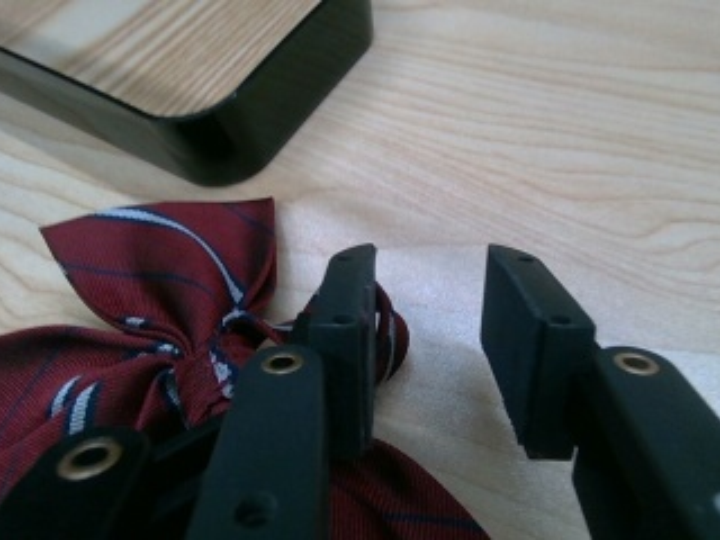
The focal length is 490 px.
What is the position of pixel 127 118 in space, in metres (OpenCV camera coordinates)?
(-0.066, -0.043, 0.144)

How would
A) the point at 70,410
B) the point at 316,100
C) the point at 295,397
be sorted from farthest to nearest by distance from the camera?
the point at 316,100 > the point at 70,410 > the point at 295,397

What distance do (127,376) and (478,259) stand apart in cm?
8.9

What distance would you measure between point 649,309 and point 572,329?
0.220 ft

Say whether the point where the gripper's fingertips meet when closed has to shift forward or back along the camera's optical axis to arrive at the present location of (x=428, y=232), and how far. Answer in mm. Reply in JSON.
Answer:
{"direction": "forward", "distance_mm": 29}

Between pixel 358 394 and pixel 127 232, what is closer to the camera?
pixel 358 394

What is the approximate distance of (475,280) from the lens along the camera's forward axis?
0.430 feet

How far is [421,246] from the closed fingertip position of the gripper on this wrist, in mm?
30

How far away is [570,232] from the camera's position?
0.134 metres

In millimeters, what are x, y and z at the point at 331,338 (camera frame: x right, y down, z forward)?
(-4, 10, 72)

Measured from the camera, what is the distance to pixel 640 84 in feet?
0.512

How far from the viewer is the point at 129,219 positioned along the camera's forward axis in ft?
0.433

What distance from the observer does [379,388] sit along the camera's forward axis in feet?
0.396

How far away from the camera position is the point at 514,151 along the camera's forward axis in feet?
0.491

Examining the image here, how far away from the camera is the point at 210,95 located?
169mm

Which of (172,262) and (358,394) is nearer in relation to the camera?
(358,394)

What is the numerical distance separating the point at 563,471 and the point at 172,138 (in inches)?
5.18

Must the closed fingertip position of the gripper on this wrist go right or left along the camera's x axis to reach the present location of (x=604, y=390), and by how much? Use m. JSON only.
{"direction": "right", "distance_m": 0.016}

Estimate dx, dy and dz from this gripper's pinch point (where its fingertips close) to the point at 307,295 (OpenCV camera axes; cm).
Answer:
(-3.0, 0.1, 2.2)

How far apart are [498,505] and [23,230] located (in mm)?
162

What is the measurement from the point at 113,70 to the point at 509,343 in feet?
0.569

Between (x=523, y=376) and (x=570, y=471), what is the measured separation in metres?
0.045

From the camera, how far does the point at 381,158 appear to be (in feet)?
0.511

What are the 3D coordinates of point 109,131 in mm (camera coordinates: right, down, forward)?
(-81, -45, 163)

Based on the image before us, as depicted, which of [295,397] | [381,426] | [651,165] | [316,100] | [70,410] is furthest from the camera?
[316,100]

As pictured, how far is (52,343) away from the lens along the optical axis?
118 mm

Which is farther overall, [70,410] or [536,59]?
[536,59]
